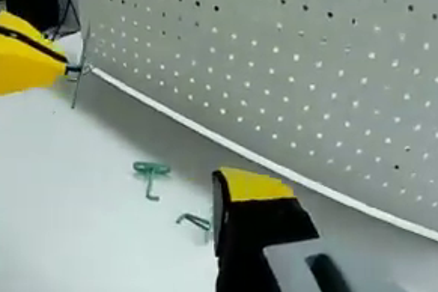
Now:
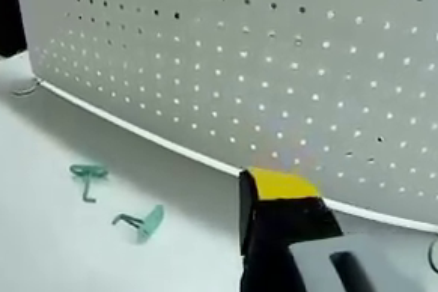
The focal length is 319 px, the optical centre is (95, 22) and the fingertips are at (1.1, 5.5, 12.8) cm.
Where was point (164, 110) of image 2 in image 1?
[212, 102]
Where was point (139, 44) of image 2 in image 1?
[192, 37]
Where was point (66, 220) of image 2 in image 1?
[127, 216]
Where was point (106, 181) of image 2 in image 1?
[169, 179]
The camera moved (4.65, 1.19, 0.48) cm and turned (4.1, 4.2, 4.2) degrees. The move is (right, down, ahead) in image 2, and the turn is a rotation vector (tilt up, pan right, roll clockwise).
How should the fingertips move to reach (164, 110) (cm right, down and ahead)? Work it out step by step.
Match in image 1: (212, 102)
Lens distortion: too large to triangulate
Depth ≈ 37.3 cm
Right of the camera ≈ 8.4 cm
Down from the camera ≈ 10.7 cm
From the fingertips = (right, down, depth) − fingertips = (8.4, 10.7, 37.3) − (1.1, 5.5, 12.8) = (7.3, 5.2, 24.5) cm
Between the fingers? no
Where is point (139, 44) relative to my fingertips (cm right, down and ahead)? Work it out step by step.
Match in image 1: (192, 37)
Lens distortion: too large to triangulate
Depth ≈ 37.2 cm
Right of the camera = (x − centre x) × depth ÷ focal length = (139 − 95) × 37.2 ÷ 319 = 5.1 cm
Down from the camera = (y − centre y) × depth ÷ focal length = (44 − 22) × 37.2 ÷ 319 = 2.6 cm
From the fingertips = (right, down, depth) − fingertips = (5.1, 2.6, 37.2) − (1.1, 5.5, 12.8) = (4.0, -2.9, 24.4) cm
Between the fingers? no
